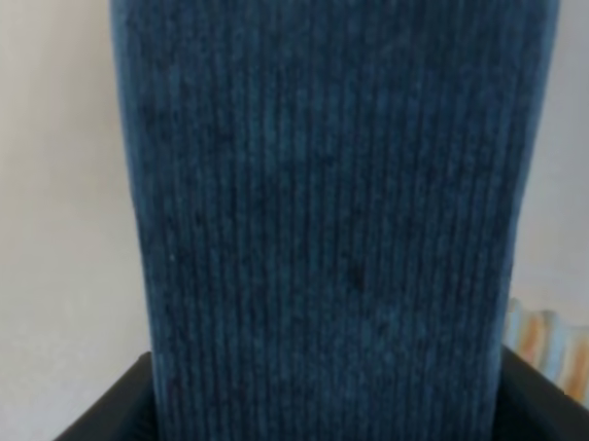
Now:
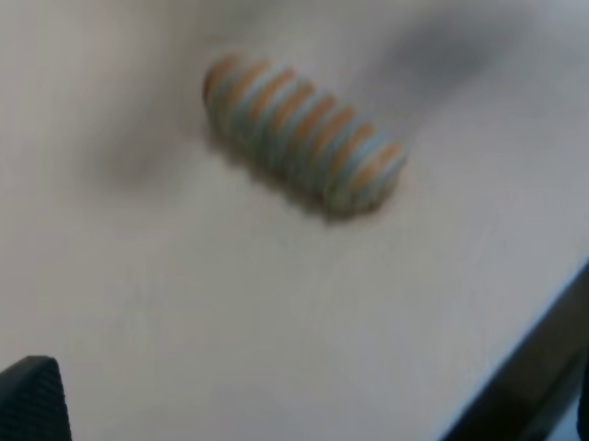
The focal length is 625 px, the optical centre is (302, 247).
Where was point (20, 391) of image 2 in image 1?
on the gripper
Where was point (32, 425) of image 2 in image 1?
on the gripper
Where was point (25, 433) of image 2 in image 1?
on the gripper
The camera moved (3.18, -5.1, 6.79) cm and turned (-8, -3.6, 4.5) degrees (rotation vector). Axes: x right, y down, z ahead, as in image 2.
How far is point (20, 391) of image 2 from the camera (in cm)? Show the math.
Same point in image 1: it moves with the camera, so can't triangulate
Depth ≈ 10.4 cm
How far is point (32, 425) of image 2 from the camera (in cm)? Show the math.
Same point in image 1: it moves with the camera, so can't triangulate
Depth ≈ 10.8 cm
